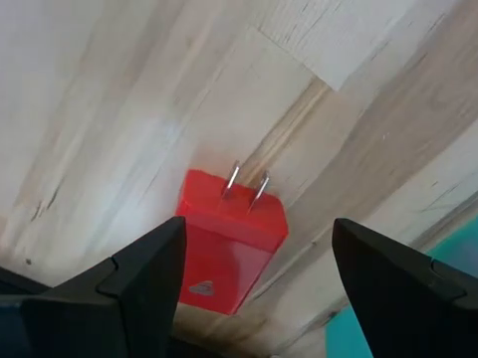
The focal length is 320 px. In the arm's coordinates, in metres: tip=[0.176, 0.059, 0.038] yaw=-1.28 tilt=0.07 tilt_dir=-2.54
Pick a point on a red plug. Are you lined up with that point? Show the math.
Red plug: at (231, 239)
Going straight down, the gripper lands at: (252, 186)
Offset right in the image ≈ -0.009 m
Offset up in the image ≈ -0.014 m
Image right, in the arm's axes = (cos(yaw), sin(yaw)) = (cos(-1.28), sin(-1.28)) = (0.287, -0.958)
Image up, in the arm's axes = (-sin(yaw), cos(yaw)) = (0.958, 0.287)
Move = offset right · image right + offset up · image up = -0.009 · (0.287, -0.958) + (-0.014) · (0.958, 0.287) = (-0.016, 0.005) m
New position = tip + move = (0.176, 0.059) + (-0.016, 0.005) = (0.160, 0.064) m
Distance to move = √((-0.016)² + 0.005²) = 0.017 m
Lined up (within 0.02 m)? 0.017 < 0.02, so yes
